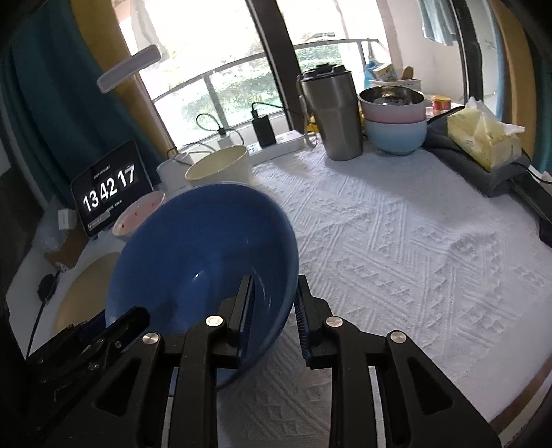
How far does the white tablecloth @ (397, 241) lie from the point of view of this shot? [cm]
Estimated at 19.2 cm.
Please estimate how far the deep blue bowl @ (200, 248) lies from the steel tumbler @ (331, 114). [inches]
10.7 in or so.
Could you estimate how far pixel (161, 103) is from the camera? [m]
Roughly 1.586 m from the viewpoint.
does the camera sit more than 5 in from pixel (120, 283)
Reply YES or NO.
YES
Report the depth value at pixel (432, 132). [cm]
Pixel (432, 132) sits about 26.7 cm away.
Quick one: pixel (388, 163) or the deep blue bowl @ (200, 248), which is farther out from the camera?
Pixel (388, 163).
